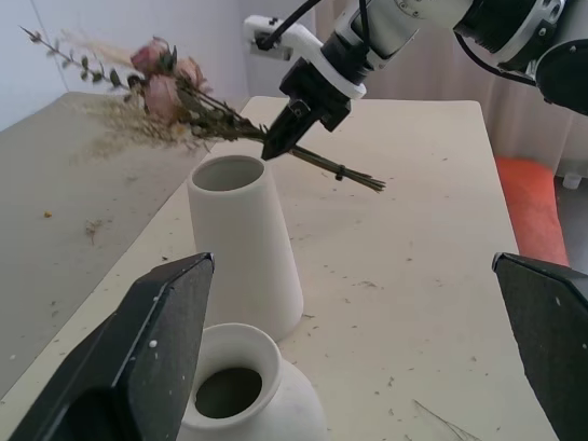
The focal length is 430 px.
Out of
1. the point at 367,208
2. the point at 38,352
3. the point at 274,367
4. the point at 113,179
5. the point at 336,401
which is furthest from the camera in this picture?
the point at 113,179

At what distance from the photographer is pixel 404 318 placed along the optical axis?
0.34 metres

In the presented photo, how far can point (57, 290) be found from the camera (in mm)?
399

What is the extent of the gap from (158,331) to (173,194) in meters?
0.47

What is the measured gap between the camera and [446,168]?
529 mm

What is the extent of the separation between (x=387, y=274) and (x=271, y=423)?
0.25 meters

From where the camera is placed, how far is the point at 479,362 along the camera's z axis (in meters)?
0.30

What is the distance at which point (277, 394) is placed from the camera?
6.45 inches

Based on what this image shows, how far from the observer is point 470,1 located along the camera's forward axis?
31.1 centimetres

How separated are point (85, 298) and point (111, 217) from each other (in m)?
0.13

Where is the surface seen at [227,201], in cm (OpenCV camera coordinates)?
(-4.1, -1.2, 26.4)

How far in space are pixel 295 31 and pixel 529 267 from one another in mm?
324

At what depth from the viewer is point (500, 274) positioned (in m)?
0.10

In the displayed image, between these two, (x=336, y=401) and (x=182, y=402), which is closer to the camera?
(x=182, y=402)

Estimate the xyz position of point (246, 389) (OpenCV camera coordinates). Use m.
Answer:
(-0.019, 0.069, 0.171)

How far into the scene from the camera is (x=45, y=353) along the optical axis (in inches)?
13.42

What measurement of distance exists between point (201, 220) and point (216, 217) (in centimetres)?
1.3

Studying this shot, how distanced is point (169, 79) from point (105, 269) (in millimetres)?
215

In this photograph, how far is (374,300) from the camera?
360 mm

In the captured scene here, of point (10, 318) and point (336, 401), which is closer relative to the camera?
point (336, 401)

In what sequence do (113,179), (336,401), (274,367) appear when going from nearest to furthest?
(274,367), (336,401), (113,179)

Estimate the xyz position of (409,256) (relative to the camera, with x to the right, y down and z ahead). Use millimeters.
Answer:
(111, 34, 402)

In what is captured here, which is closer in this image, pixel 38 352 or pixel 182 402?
pixel 182 402
